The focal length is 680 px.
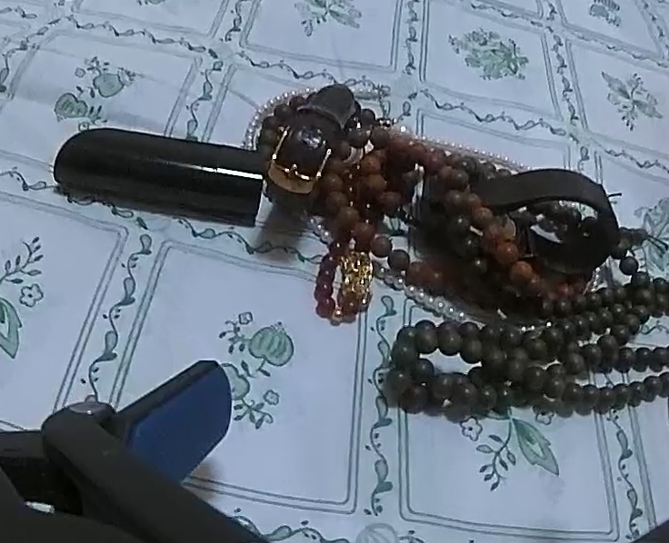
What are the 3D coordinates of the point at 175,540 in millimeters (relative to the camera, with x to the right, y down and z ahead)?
(-18, 30, 70)

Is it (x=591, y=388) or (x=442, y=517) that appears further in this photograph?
(x=591, y=388)

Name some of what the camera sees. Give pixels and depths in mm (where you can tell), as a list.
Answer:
- gold-rimmed watch (306, 151): 207 mm
- red bracelet (345, 279)
- black tube case (161, 172): 224 mm

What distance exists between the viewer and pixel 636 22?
0.391 m

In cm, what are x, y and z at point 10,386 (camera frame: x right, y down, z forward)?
(-9.5, 3.5, 18.1)

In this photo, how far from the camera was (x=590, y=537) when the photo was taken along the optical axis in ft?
0.620

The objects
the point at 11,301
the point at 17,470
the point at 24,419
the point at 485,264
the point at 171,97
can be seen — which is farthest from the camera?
the point at 171,97

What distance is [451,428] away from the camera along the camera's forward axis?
0.206 m

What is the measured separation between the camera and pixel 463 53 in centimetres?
32.0

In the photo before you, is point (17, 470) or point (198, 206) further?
point (198, 206)

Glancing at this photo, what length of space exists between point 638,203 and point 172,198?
200 mm

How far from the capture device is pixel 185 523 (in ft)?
0.240

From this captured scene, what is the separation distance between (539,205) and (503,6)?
0.574 feet

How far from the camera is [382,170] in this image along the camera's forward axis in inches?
9.65

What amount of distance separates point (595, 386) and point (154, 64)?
215 millimetres

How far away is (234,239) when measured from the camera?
23.3 centimetres

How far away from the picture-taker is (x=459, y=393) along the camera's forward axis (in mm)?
206

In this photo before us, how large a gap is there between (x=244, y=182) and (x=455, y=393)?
98mm
